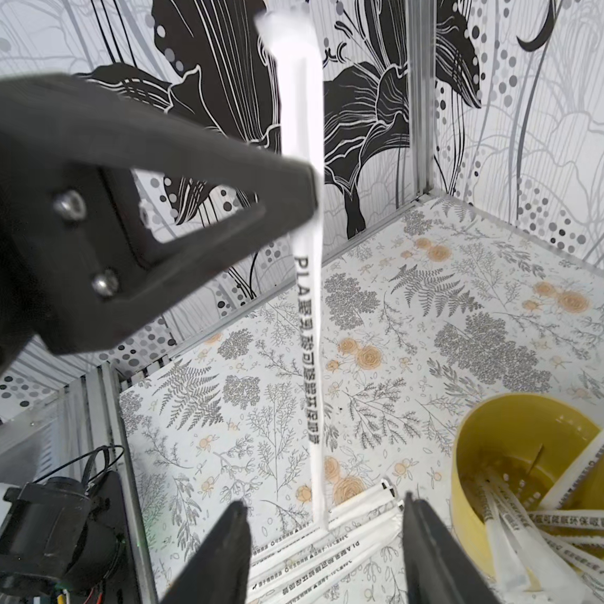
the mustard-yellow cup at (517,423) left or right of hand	right
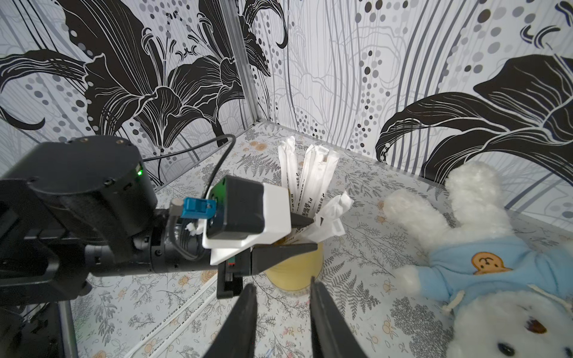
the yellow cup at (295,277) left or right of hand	right
